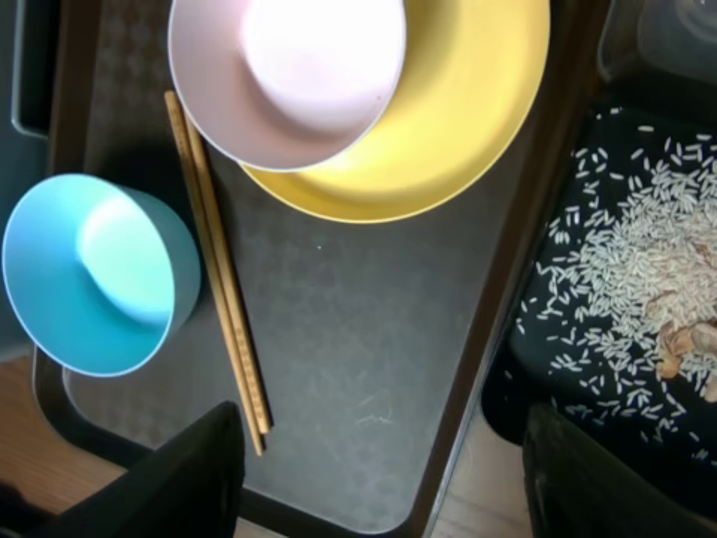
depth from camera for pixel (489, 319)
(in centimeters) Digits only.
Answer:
27.1
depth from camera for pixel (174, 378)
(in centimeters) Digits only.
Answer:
34.0
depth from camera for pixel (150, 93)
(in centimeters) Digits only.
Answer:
30.4
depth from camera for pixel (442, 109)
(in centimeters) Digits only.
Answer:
25.7
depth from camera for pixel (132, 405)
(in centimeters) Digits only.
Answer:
35.5
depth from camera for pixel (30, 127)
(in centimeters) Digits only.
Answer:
30.7
